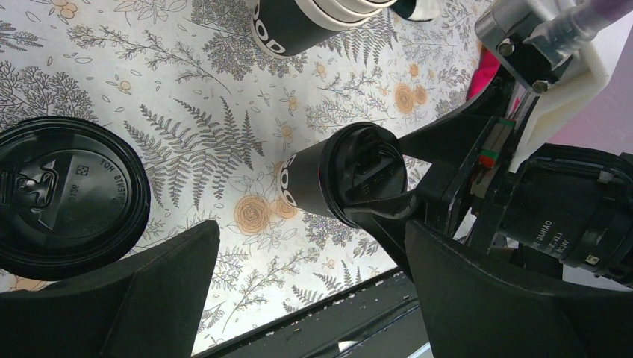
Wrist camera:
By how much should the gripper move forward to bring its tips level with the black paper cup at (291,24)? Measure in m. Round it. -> 0.21 meters
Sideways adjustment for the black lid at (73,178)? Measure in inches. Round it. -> Left 6 inches
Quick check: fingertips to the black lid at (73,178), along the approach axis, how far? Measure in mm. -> 51 millimeters
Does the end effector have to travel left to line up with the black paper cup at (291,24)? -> Yes
